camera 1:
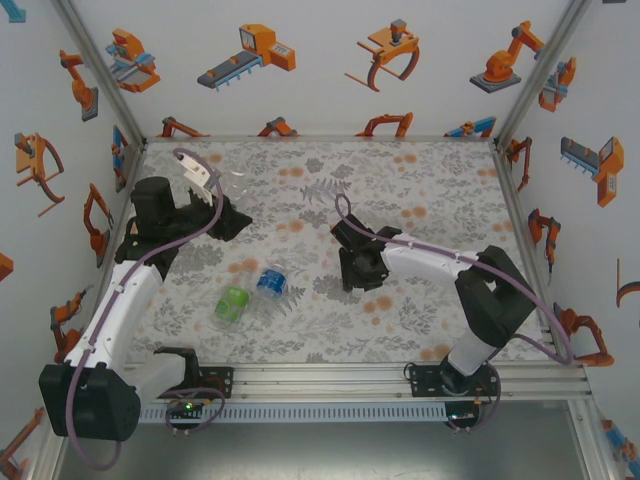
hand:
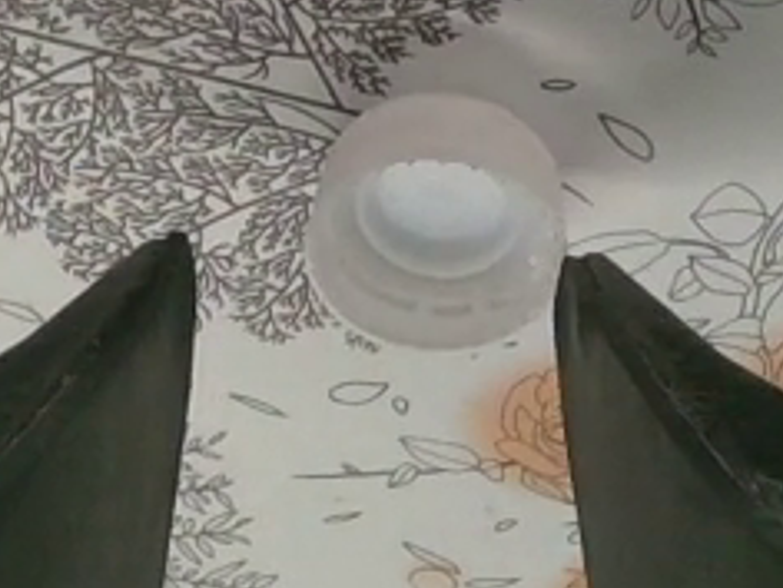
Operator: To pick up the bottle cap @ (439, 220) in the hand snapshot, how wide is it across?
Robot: 3.0 centimeters.
